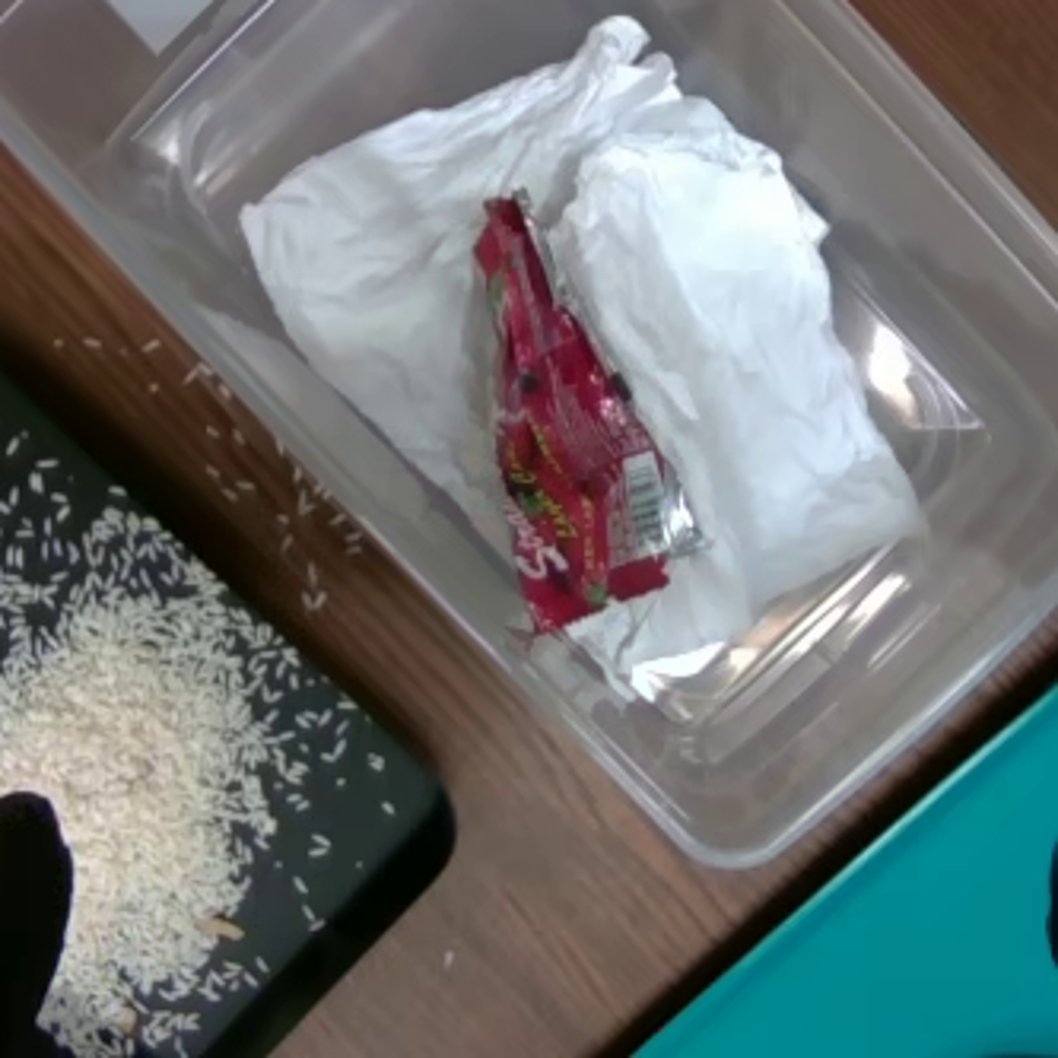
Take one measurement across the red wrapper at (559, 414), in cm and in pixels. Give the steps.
Real span ≈ 13.0 cm
Endpoints: (489, 205), (621, 600)
Span in pixels = √((621 - 489)² + (600 - 205)²) = 416 px
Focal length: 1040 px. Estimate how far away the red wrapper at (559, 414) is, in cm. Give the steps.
Distance = focal length · real span / span in pixels = 1040 · 13.0 / 416 = 32.5 cm
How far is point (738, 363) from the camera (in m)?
0.350
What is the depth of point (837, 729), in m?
0.370
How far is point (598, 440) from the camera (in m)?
0.328
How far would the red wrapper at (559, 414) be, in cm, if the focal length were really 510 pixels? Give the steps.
Distance = focal length · real span / span in pixels = 510 · 13.0 / 416 = 15.9 cm
